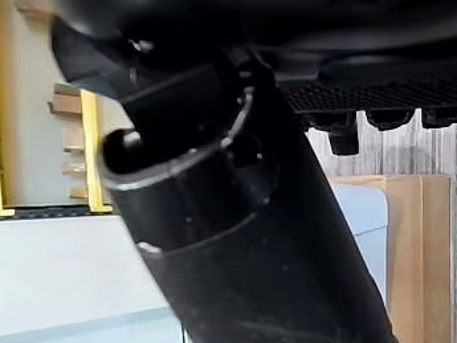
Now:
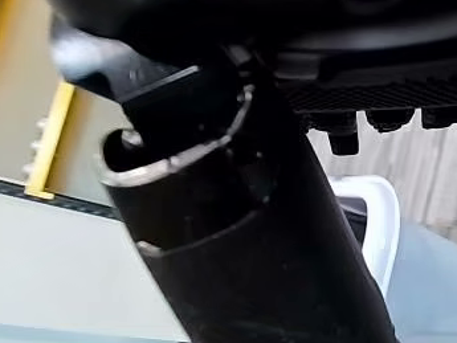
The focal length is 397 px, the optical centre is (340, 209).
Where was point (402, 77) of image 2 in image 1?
on the gripper
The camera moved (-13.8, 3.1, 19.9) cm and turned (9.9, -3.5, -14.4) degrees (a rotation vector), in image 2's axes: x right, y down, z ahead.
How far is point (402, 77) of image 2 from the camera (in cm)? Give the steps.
Match in image 1: it moves with the camera, so can't triangulate
Estimated depth ≈ 6.4 cm
